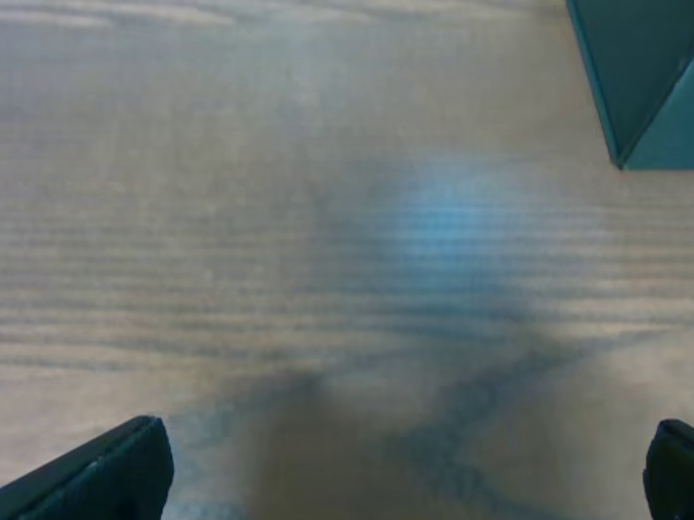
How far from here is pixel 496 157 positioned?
0.23 meters

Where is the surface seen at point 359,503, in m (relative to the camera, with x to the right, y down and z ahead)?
(0.004, 0.077, 0.163)

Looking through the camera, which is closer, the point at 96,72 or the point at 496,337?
the point at 496,337

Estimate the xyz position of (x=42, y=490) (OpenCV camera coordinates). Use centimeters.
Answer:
(-3.8, 2.9, 7.0)

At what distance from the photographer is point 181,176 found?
22.6 centimetres

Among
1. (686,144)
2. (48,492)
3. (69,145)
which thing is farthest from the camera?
(69,145)

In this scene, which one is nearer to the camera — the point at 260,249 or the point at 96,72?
the point at 260,249

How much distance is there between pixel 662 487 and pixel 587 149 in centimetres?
17.6

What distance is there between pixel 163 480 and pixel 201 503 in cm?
7.6

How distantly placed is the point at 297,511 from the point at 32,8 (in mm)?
278

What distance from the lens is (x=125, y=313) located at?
19.8 cm

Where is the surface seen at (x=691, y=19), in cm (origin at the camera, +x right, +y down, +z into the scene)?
(11.7, -8.2, 16.4)

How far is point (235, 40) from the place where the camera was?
265 mm

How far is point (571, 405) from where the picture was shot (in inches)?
6.80

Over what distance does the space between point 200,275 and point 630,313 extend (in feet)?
0.54

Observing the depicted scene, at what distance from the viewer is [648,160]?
0.21 metres

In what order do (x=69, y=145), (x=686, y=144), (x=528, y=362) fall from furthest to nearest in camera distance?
(x=69, y=145)
(x=686, y=144)
(x=528, y=362)

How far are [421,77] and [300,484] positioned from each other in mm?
187

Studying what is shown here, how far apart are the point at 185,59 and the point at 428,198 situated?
0.457 feet

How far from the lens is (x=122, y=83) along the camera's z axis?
253 mm

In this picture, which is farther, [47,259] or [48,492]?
[47,259]

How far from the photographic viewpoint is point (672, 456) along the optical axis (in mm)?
81

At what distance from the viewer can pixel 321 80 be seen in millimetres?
250
